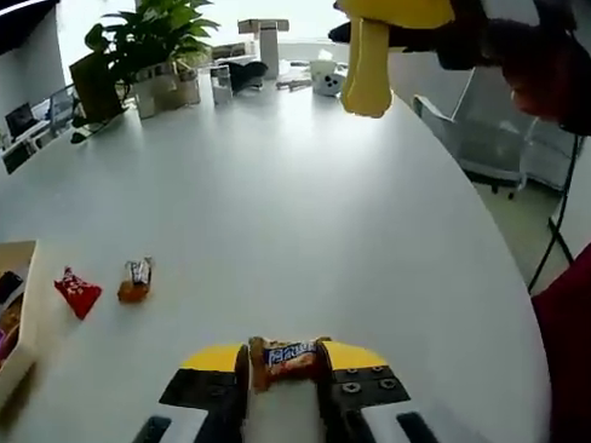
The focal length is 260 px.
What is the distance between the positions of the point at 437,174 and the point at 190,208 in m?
0.278

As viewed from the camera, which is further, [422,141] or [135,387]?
[422,141]

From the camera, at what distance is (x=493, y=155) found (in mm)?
781

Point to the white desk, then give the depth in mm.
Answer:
(290, 223), 204 mm

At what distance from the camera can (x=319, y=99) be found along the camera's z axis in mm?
538

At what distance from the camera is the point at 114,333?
12.3 cm

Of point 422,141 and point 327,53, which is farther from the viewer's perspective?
point 327,53

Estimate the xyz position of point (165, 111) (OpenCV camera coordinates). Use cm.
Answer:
(-32.1, -27.8, 53.5)

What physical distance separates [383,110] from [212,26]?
698mm

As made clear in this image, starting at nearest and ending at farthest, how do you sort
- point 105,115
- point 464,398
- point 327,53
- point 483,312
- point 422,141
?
point 464,398 → point 483,312 → point 422,141 → point 105,115 → point 327,53

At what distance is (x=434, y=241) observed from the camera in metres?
0.187

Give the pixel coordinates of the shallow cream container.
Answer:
(13, 308)

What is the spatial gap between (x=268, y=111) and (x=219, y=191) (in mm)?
284

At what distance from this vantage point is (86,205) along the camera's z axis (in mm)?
236

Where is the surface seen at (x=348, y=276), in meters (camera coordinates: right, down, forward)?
(0.035, 0.036, 0.163)

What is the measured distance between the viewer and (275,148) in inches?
12.58

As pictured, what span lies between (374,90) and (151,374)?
0.183 meters

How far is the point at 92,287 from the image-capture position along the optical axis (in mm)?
142

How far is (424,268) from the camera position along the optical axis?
166mm
